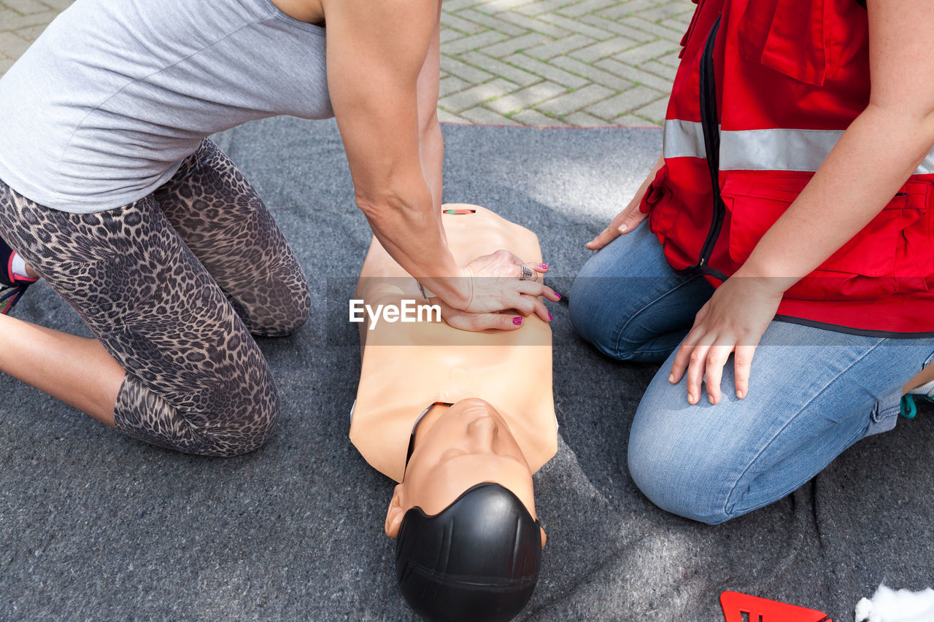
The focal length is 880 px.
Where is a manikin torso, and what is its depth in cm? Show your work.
Pixel: (449, 354)
Opposite edges: (399, 481), (492, 212)
Size in the image = sqrt((492 - 399)^2 + (481 - 212)^2) = 285 px
Actual size ≈ 43.9 cm
Depth = focal length * actual size / size in the image = 880 * 43.9 / 285 = 135.6 cm
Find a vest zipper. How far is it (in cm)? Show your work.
Pixel: (711, 146)
Opposite edges: (714, 275), (716, 19)
Size in the image = sqrt((716 - 714)^2 + (275 - 19)^2) = 256 px
Actual size ≈ 39.2 cm
Depth = focal length * actual size / size in the image = 880 * 39.2 / 256 = 134.8 cm
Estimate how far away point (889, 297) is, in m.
1.284
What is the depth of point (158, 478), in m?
1.447
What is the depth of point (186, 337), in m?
1.303
